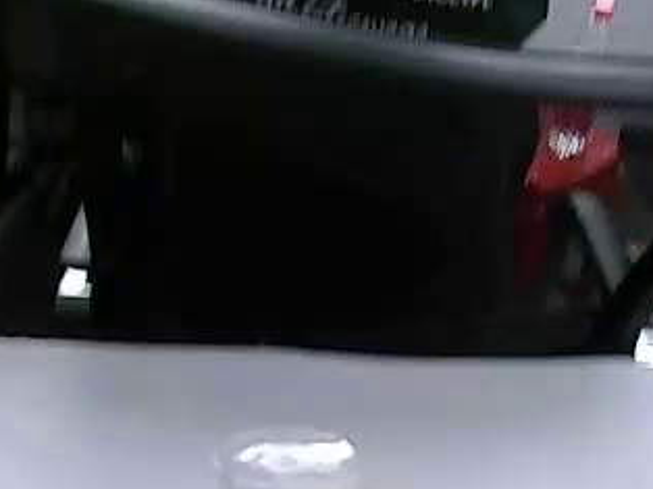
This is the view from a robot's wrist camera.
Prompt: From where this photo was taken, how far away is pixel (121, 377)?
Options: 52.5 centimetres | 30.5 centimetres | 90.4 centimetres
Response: 52.5 centimetres

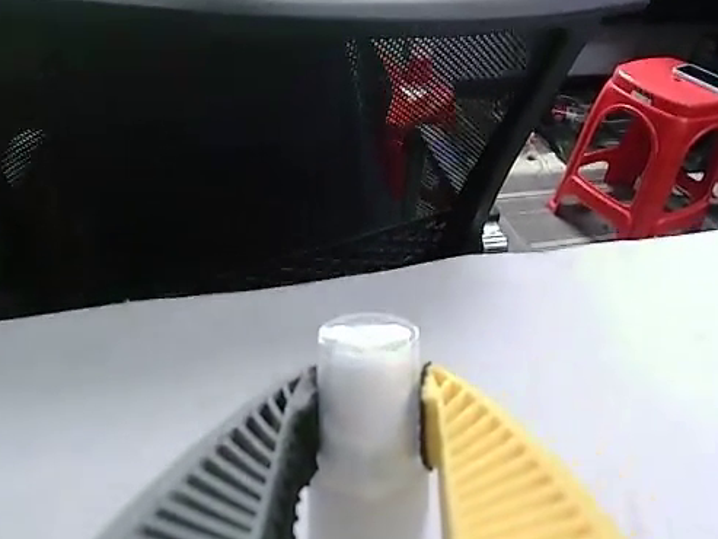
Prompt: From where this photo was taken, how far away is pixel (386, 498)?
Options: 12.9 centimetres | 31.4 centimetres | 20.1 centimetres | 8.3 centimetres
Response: 12.9 centimetres

